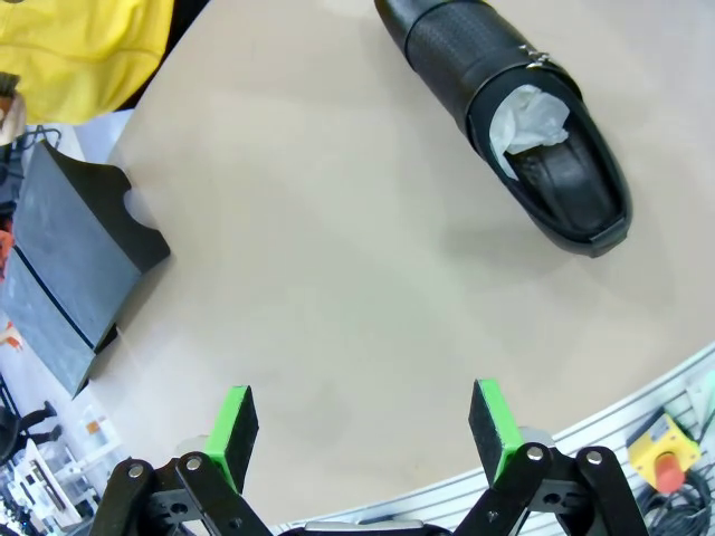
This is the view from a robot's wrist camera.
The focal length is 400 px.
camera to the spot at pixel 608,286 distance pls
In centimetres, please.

28.9 cm

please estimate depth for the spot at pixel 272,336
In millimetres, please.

444 mm

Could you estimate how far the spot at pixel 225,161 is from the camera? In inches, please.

16.4 in

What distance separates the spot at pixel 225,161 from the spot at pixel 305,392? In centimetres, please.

27.2 cm

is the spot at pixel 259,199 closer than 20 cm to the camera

no

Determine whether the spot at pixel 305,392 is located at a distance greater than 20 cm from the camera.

yes

